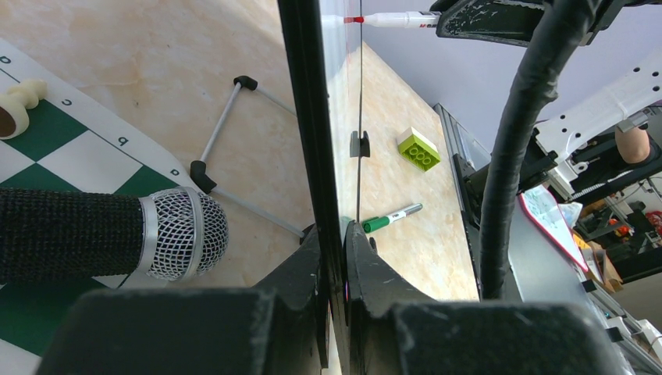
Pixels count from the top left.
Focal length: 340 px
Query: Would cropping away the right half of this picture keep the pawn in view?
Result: Yes.
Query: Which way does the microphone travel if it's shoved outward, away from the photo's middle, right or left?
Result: Left.
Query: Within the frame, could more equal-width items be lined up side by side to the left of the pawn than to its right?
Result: No.
